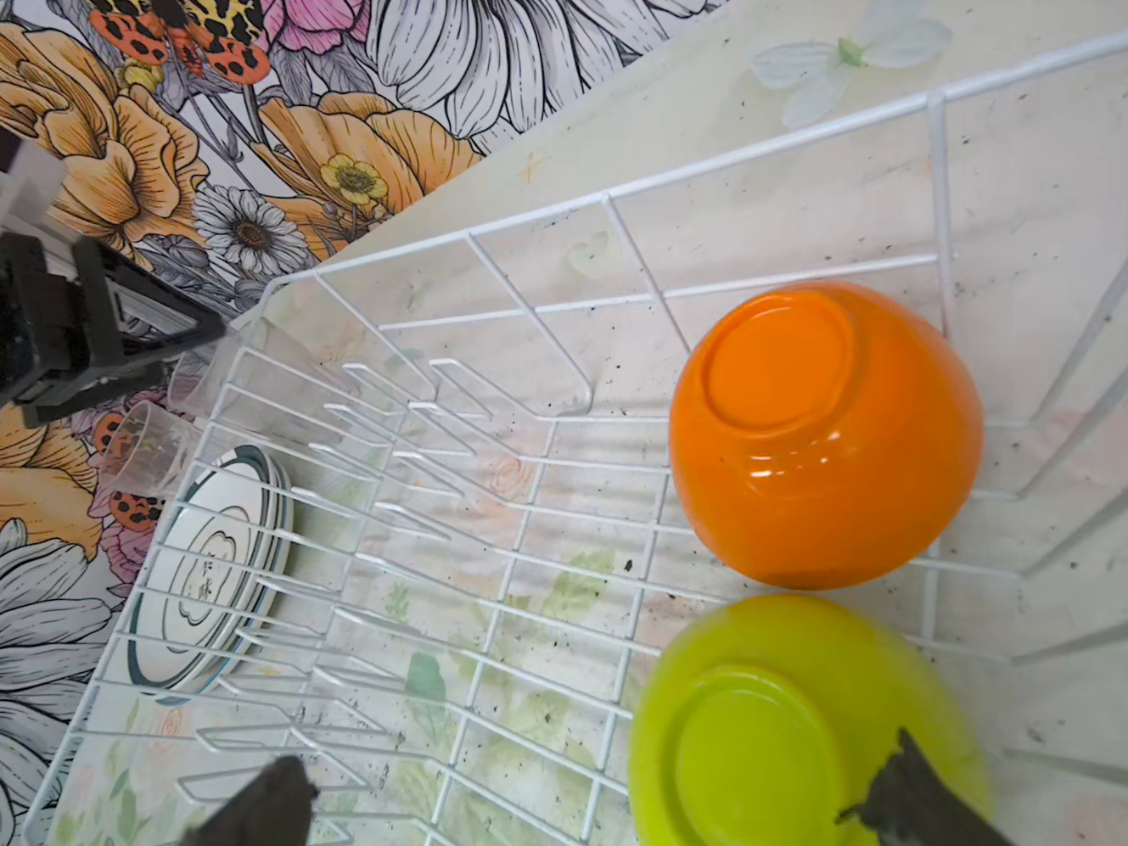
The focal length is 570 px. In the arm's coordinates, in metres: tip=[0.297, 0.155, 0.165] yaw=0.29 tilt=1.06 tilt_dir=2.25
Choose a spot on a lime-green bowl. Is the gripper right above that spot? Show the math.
Lime-green bowl: pixel (753, 770)
Where the gripper would land: (745, 780)
Error right in the image ≈ 0.003 m
Error up in the image ≈ 0.002 m
Image right, in the arm's axes = (cos(yaw), sin(yaw)) = (cos(0.29), sin(0.29)) = (0.958, 0.286)
Image up, in the arm's axes = (-sin(yaw), cos(yaw)) = (-0.286, 0.958)
Move = error right × image right + error up × image up = 0.003 × (0.958, 0.286) + 0.002 × (-0.286, 0.958) = (0.002, 0.003) m
New position = tip + move = (0.297, 0.155) + (0.002, 0.003) = (0.299, 0.158) m
Length of the move = √(0.002² + 0.003²) = 0.004 m
Lined up (within 0.02 m)? 0.004 < 0.02, so yes
